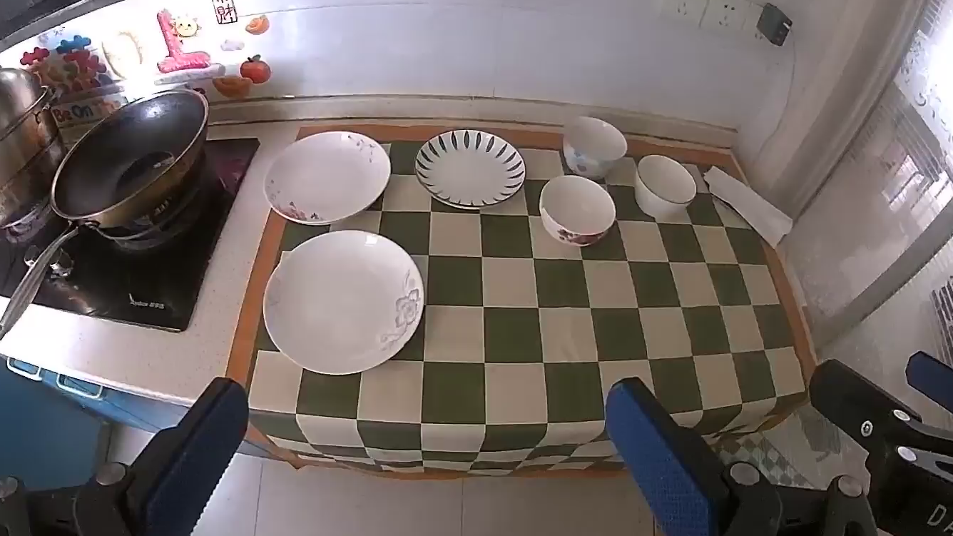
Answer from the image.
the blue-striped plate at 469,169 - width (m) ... 0.179
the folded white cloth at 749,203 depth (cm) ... 65.0
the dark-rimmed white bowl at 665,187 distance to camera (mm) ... 657
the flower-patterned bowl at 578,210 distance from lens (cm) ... 63.6
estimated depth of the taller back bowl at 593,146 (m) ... 0.707
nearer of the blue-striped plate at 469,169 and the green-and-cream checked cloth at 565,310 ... green-and-cream checked cloth
